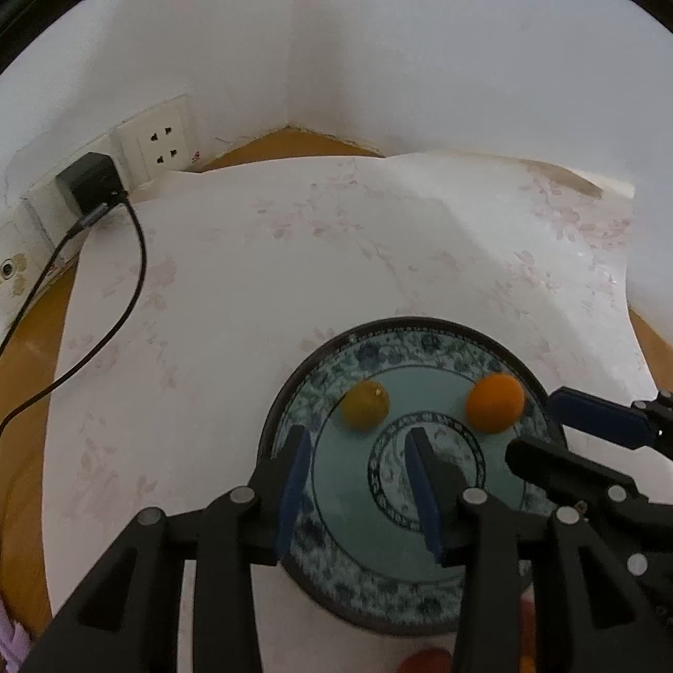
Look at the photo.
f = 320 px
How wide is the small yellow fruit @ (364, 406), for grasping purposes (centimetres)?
2.8 centimetres
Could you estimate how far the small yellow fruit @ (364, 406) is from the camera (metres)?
0.151 metres
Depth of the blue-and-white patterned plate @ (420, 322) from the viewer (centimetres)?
18.6 centimetres
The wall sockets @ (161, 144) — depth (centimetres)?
21.3 centimetres
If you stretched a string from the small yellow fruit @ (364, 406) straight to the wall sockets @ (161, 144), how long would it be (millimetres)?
304 millimetres
